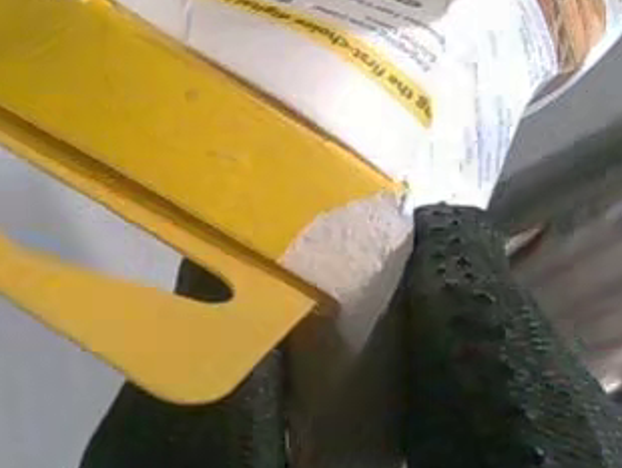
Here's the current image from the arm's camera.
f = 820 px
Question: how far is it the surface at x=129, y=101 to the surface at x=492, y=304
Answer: 3.8 centimeters.

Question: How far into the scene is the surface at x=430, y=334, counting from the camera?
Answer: 7.2 centimeters.

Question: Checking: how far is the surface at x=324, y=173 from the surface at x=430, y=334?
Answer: 1.8 centimeters.

